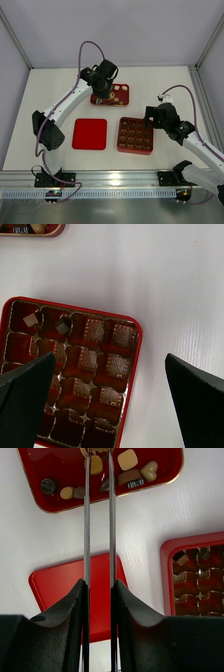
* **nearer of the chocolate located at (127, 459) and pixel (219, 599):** the chocolate located at (127, 459)
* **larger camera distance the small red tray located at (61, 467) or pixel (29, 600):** pixel (29, 600)
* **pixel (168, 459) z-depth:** 29 cm
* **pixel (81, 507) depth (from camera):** 31 cm
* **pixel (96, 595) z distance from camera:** 36 cm
